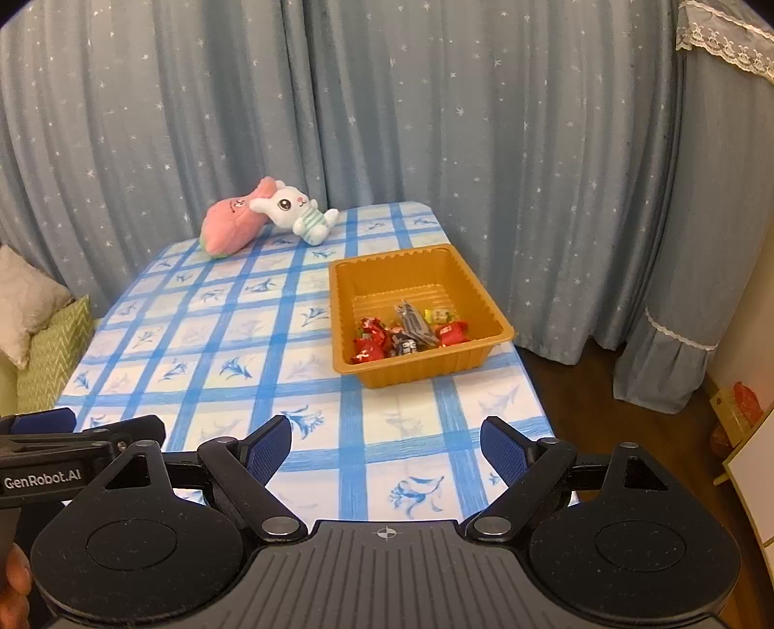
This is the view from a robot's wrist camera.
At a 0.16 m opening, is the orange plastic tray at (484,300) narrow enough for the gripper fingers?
No
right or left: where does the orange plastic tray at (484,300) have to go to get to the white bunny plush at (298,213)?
Left
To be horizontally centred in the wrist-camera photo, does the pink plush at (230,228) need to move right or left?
Right
